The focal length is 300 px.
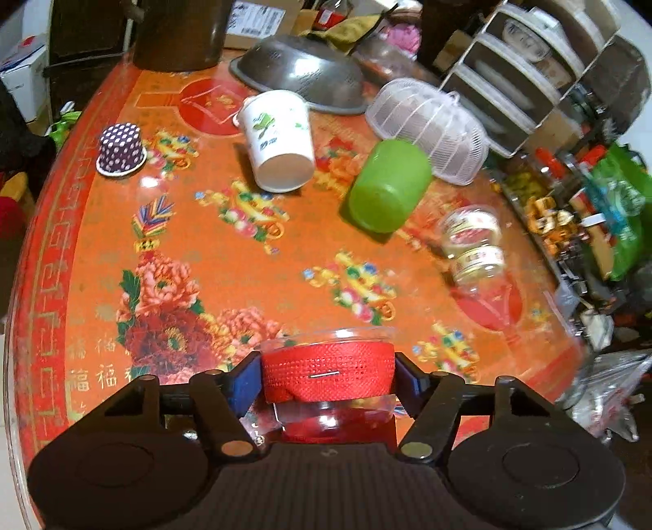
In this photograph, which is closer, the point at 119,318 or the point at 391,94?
the point at 119,318

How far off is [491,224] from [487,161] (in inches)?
15.36

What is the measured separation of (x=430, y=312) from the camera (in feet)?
0.86

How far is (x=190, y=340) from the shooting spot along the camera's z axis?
169 mm

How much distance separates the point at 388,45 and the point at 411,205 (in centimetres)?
51.9

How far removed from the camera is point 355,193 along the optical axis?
25.2 cm

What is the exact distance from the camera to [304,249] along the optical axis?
24.1 cm

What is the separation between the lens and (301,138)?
22.7cm

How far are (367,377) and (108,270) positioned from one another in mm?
175

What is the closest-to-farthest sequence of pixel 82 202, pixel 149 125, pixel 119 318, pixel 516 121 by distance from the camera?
pixel 119 318
pixel 82 202
pixel 149 125
pixel 516 121

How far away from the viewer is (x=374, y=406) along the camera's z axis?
13.0 centimetres

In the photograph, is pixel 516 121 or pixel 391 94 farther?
pixel 516 121

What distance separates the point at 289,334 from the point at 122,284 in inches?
4.65

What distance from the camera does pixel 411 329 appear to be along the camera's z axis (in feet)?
0.80

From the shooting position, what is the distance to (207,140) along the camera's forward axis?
26.4 centimetres

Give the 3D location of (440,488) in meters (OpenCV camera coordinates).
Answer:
(0.022, 0.038, 0.046)

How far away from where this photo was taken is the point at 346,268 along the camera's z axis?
248 mm

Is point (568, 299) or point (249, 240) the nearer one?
point (249, 240)

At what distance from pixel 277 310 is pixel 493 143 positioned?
0.59 meters

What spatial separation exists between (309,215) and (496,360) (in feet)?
0.77

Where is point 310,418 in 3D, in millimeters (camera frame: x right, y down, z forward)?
(-7, 56, 123)

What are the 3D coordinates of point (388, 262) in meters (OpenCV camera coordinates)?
(0.057, -0.024, 0.274)

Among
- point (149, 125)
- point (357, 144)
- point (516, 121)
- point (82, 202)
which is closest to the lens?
point (82, 202)
